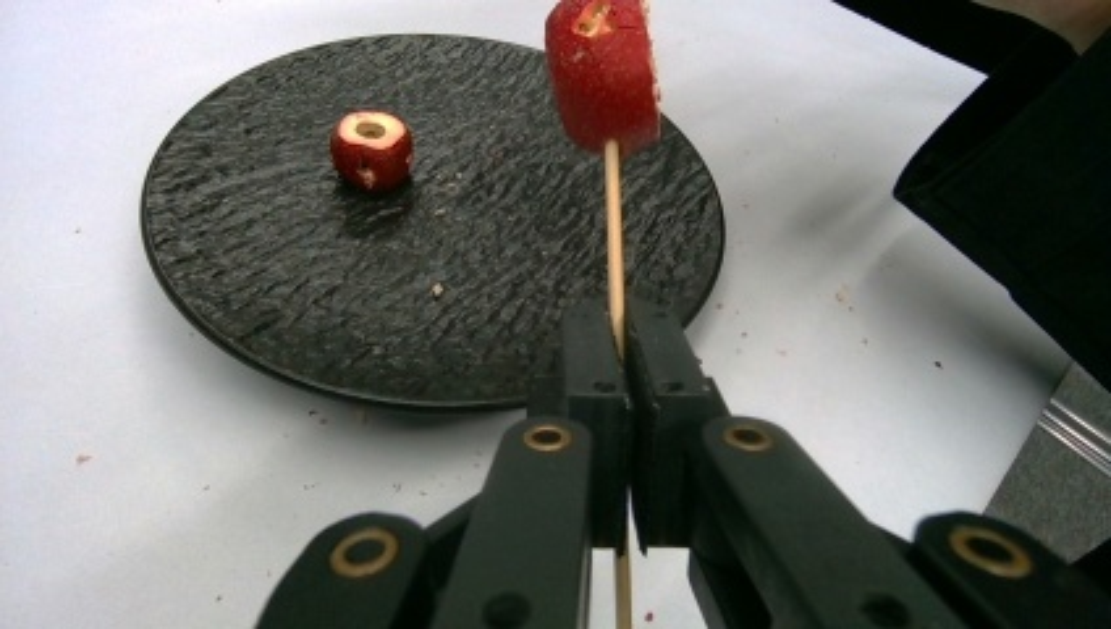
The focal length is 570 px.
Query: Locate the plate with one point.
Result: (263,286)
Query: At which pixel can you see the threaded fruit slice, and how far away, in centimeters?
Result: (603,72), 9 cm
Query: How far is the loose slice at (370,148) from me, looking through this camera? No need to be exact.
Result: I'd say 21 cm.
